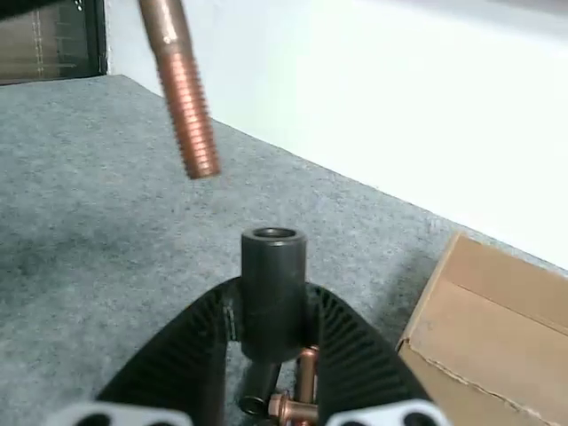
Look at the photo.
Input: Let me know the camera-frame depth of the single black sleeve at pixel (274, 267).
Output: The depth is 11.0cm.
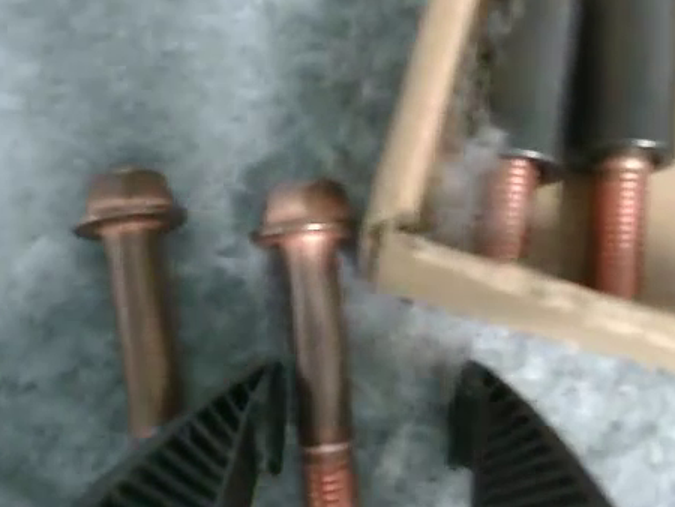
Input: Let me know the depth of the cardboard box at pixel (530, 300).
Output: The depth is 8.4cm.
